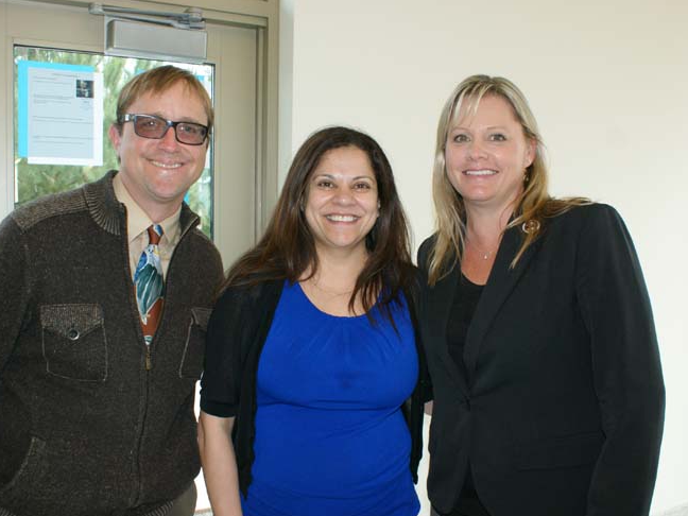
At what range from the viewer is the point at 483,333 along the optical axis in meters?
1.51

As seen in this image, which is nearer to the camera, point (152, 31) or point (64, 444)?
point (64, 444)

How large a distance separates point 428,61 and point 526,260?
1.36 metres

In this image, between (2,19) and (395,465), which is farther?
(2,19)

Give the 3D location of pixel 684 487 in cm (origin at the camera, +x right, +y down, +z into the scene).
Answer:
(186, 126, 346)

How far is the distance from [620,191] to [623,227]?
187cm

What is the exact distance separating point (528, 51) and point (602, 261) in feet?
5.74

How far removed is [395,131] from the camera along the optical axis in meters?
2.56

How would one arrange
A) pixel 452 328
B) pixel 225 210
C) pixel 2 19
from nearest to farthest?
pixel 452 328 → pixel 2 19 → pixel 225 210

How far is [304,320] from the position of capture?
1.58 meters

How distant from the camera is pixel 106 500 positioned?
1.40 meters

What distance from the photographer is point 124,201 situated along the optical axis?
1.52m

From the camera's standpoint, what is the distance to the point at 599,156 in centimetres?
308

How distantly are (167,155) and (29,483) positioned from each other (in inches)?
31.3

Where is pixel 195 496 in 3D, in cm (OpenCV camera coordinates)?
(-42, 68, 176)

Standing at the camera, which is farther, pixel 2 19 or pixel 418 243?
pixel 418 243

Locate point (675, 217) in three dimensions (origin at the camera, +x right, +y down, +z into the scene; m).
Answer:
(1.74, -0.21, 3.31)

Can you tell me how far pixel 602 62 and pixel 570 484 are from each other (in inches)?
88.7

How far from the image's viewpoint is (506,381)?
4.91 feet

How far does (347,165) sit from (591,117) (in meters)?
1.86

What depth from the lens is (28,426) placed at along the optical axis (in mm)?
1359

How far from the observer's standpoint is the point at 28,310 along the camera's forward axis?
1351 mm

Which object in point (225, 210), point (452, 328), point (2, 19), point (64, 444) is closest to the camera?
point (64, 444)
